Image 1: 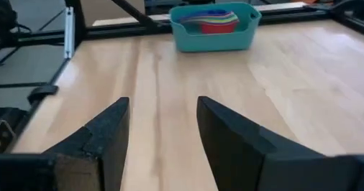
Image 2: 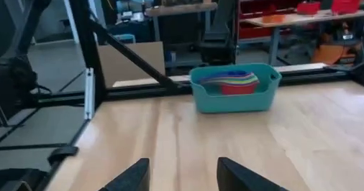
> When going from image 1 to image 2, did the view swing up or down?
up
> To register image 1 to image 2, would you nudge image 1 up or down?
down
